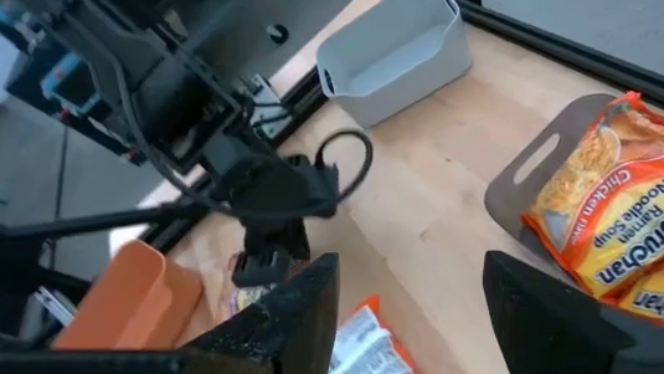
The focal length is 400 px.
The arm's lateral step to align the jaws with the grey tray at (531, 184) is 134 mm right.
The approach-axis offset between the TCP and the grey tray at (531, 184) is 247 mm.
